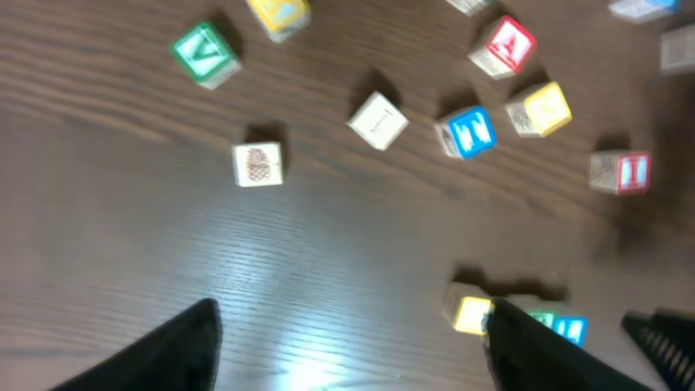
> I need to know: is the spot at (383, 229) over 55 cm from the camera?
No.
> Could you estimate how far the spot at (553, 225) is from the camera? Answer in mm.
323
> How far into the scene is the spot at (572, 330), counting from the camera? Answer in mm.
310
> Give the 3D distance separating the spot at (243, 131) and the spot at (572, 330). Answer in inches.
13.0
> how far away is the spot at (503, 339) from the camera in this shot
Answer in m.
0.081
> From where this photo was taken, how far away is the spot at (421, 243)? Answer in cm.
31.0
